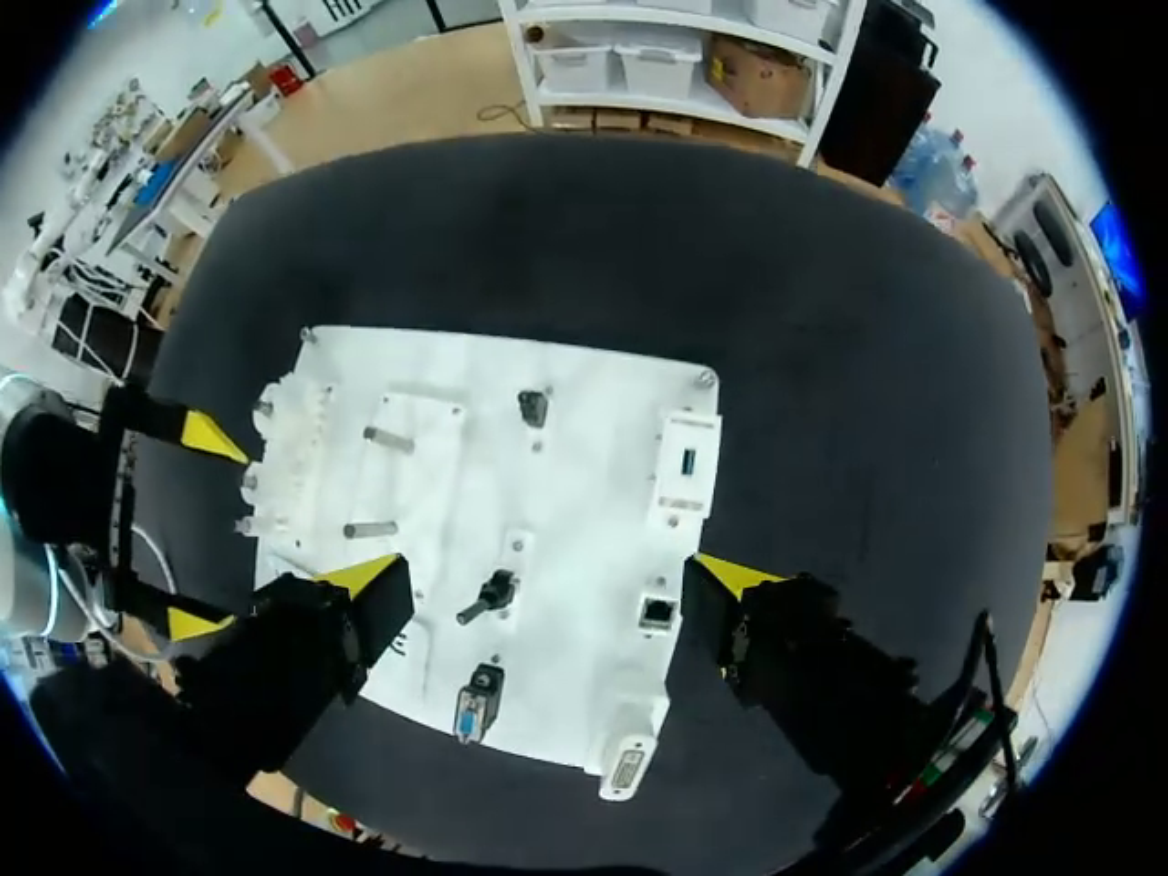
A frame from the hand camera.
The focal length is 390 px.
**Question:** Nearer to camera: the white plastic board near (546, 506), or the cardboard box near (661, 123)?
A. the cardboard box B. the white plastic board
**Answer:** B. the white plastic board

